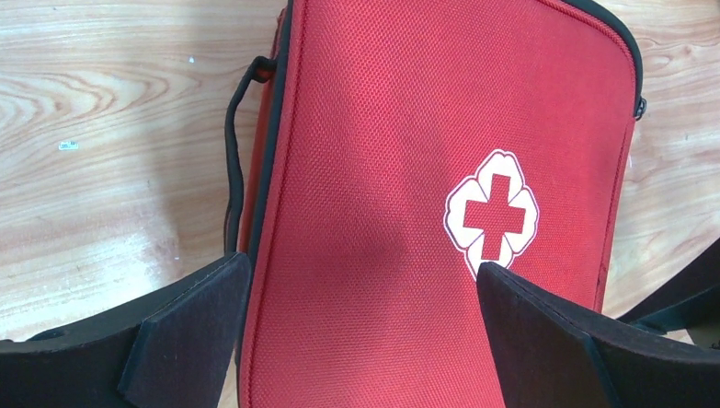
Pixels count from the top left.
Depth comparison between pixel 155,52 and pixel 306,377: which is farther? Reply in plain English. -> pixel 155,52
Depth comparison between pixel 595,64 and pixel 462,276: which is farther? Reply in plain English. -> pixel 595,64
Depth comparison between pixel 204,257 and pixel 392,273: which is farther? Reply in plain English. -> pixel 204,257
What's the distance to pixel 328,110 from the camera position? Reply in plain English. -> 0.156 meters from the camera.
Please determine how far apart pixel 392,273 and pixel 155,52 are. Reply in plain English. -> Roughly 0.187 meters.
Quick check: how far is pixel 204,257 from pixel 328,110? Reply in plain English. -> About 0.144 meters.
